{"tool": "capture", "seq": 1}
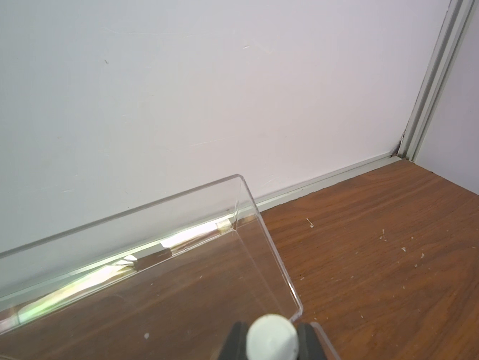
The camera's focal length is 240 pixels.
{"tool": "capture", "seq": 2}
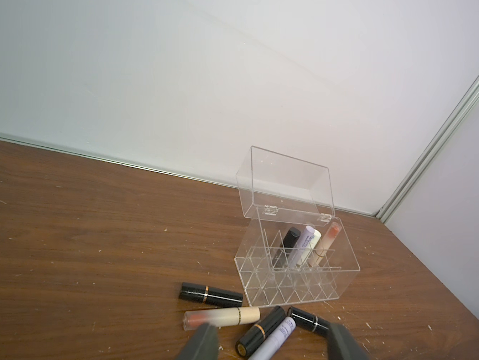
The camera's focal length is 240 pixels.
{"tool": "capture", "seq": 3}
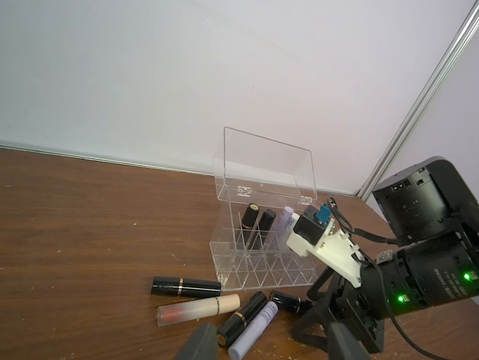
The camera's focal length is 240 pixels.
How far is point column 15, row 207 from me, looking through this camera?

The depth is 34.8 centimeters.

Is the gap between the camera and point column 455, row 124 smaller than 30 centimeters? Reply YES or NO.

NO

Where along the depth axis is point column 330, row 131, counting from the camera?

Estimated at 66.6 centimeters.

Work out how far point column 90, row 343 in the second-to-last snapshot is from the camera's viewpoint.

The camera is 24.1 centimeters from point column 90, row 343 in the second-to-last snapshot.

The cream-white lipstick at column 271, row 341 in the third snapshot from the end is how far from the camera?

The camera is 7.3 centimeters from the cream-white lipstick at column 271, row 341 in the third snapshot from the end.

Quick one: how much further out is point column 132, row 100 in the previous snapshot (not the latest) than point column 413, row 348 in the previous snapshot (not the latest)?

About 13.4 centimeters.

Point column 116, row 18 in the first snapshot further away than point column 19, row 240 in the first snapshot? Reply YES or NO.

NO

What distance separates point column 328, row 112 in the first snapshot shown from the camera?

37.0 centimeters from the camera.

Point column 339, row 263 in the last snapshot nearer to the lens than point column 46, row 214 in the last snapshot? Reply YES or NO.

YES

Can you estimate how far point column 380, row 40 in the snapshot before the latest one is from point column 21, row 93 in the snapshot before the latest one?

Roughly 69.9 centimeters.

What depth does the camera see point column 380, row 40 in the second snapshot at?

Close to 51.9 centimeters.

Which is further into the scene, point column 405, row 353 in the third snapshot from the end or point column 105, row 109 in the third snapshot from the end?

My answer is point column 105, row 109 in the third snapshot from the end.

